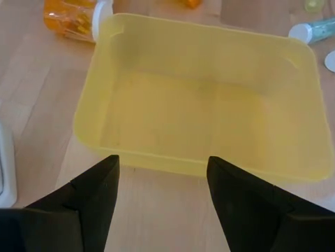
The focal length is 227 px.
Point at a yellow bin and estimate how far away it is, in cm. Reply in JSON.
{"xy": [205, 105], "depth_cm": 24.7}
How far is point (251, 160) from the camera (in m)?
0.23
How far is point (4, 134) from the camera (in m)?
0.20
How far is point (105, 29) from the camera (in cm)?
20.3
